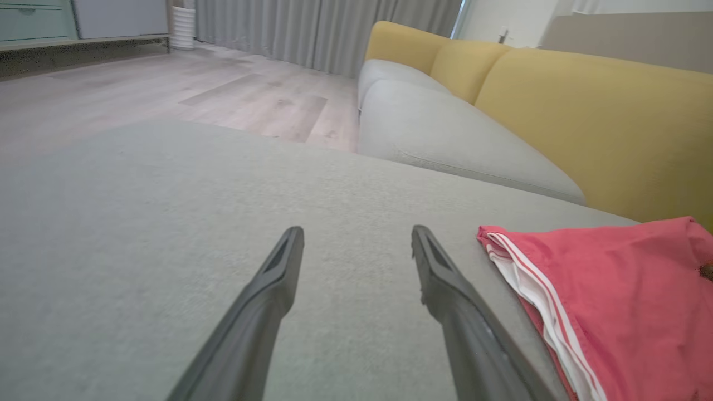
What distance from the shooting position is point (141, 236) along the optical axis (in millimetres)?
200

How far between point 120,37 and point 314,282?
2.592m

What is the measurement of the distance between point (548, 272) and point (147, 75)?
2.330 meters

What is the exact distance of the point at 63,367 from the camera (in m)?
0.129

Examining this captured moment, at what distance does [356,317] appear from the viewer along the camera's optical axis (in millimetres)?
185

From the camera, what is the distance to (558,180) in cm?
68.0

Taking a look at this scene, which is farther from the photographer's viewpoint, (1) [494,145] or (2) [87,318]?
(1) [494,145]

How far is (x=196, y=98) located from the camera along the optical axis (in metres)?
1.557

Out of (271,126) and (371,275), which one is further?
(271,126)

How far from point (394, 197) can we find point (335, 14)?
3.618 meters

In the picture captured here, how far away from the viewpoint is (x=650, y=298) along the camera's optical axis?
21.3 centimetres

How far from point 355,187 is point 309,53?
11.897ft

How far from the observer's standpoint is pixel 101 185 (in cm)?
24.1

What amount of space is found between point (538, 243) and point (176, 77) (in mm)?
2335

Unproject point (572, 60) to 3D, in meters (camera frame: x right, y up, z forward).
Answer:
(0.759, 0.533, 0.919)

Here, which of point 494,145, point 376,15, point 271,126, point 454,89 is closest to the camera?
point 494,145

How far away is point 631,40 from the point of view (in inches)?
39.13

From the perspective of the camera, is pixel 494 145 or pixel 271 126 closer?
pixel 494 145

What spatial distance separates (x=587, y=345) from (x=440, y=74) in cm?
244.5

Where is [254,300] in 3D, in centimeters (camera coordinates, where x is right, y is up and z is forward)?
(-2.6, -2.3, 6.9)

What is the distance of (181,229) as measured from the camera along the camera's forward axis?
0.213 metres

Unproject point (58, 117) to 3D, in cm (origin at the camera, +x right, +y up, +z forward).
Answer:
(-121.6, 39.0, 104.2)

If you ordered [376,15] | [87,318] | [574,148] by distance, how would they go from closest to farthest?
[87,318]
[574,148]
[376,15]
